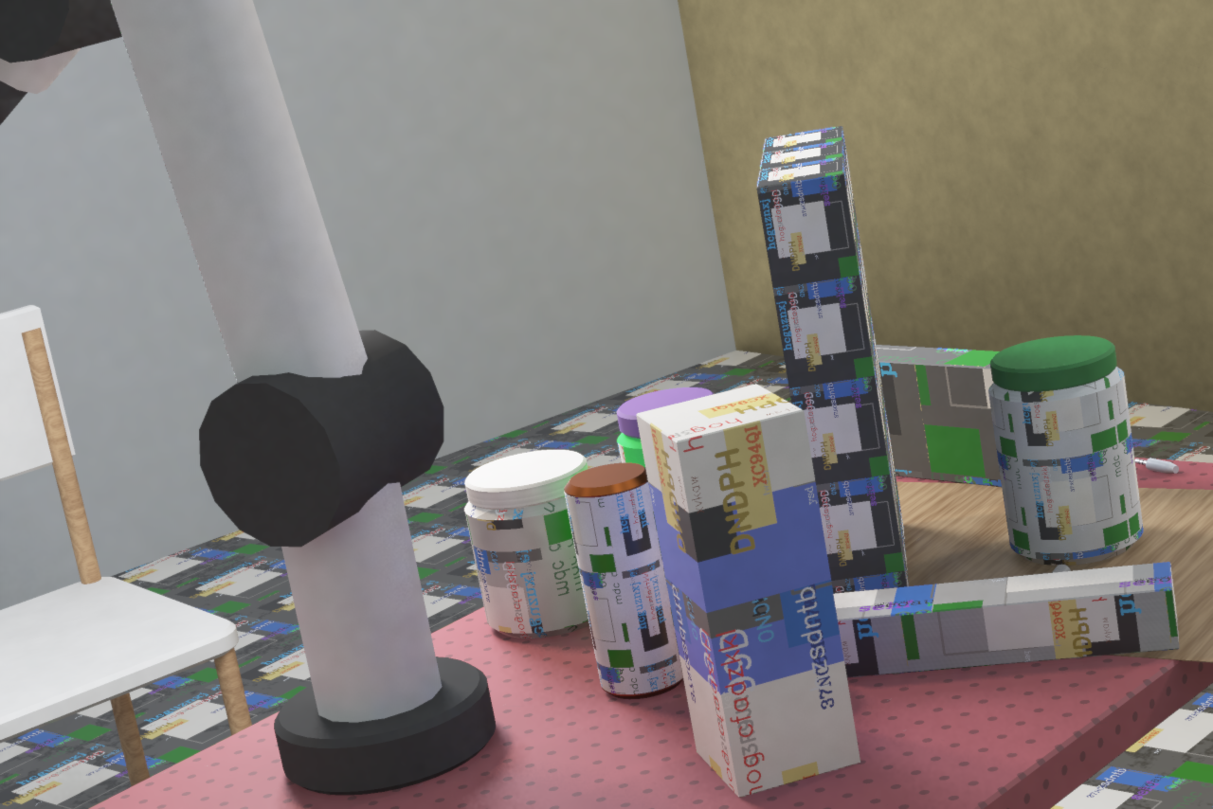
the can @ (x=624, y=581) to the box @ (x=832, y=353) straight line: 0.2 metres
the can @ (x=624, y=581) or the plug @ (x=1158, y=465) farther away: the plug
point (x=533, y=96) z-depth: 5.4 metres
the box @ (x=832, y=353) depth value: 1.4 metres
